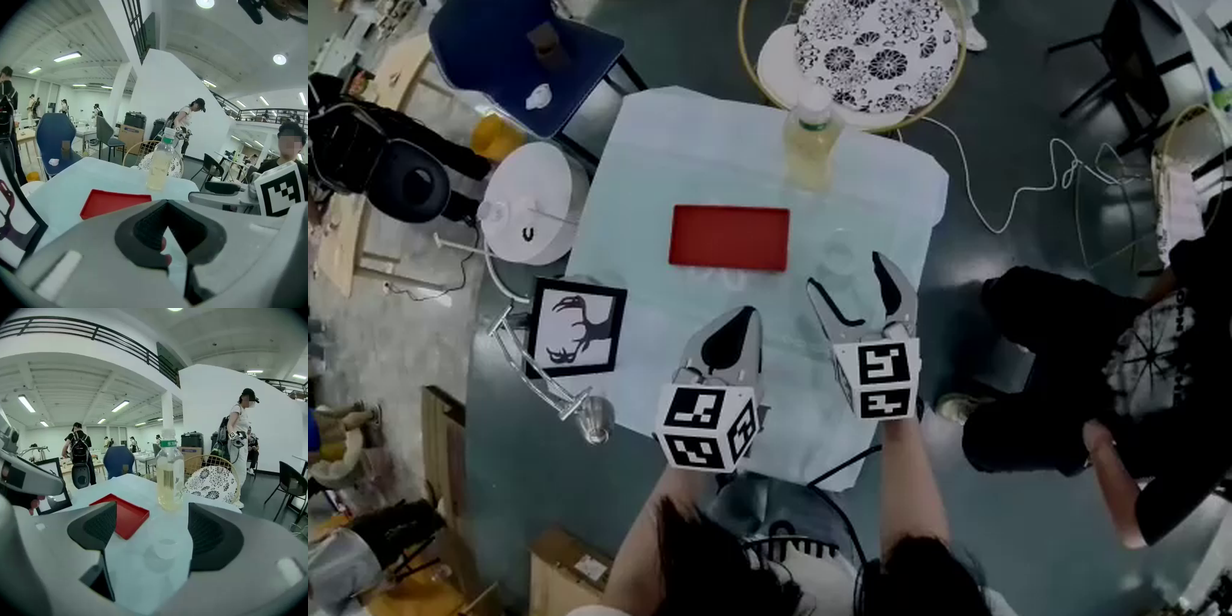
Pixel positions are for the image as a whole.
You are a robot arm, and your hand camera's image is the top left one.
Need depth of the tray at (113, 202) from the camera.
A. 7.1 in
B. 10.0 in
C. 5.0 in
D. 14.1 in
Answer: B
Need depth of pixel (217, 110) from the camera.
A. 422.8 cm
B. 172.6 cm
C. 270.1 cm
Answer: C
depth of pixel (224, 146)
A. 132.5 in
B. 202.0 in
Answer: B
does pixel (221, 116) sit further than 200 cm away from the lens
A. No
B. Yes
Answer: B
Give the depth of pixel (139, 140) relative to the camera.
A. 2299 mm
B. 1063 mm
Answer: A
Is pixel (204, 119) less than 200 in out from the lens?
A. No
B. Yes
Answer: B
